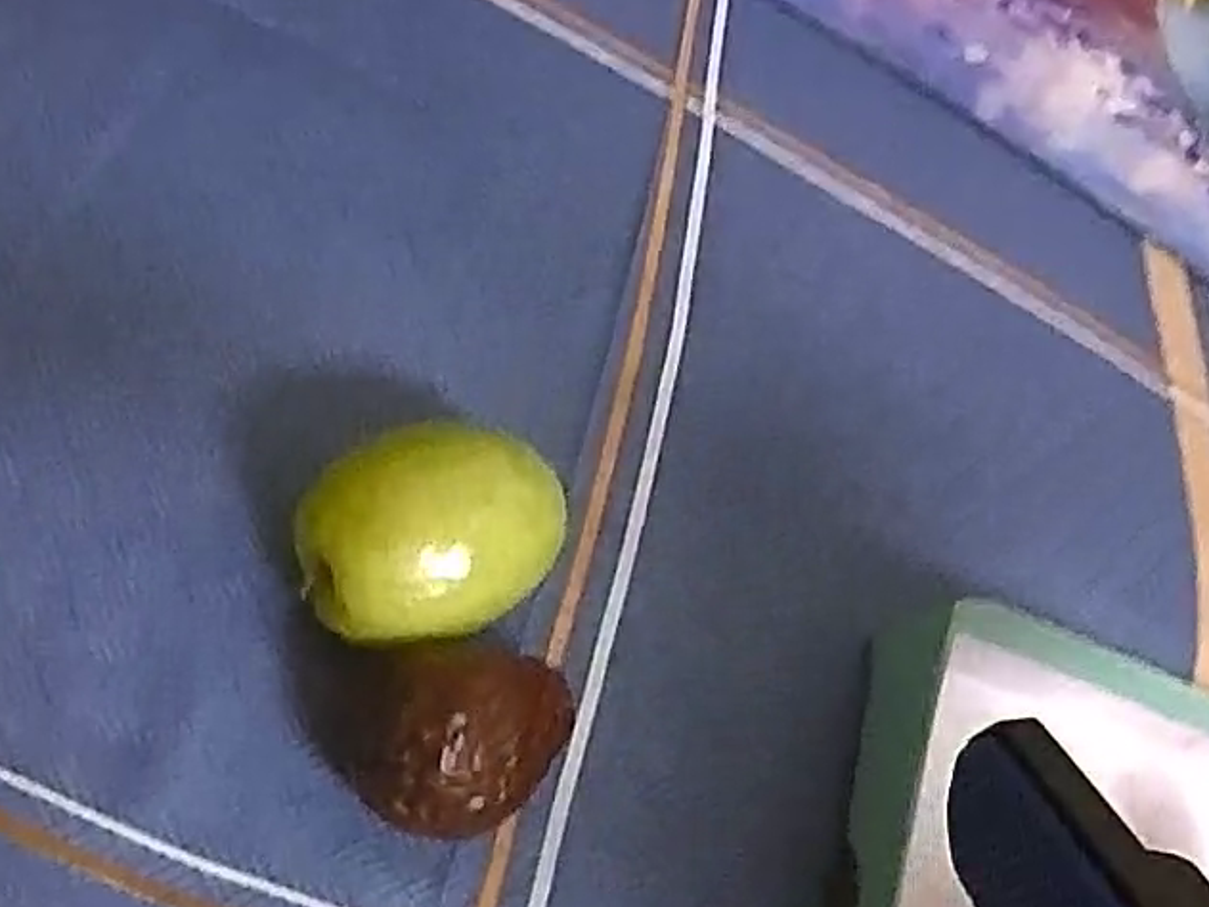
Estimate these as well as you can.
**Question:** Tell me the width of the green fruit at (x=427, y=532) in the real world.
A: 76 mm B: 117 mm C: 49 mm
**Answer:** C

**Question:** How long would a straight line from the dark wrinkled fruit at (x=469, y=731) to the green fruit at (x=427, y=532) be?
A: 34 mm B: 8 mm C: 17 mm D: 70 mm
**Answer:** A

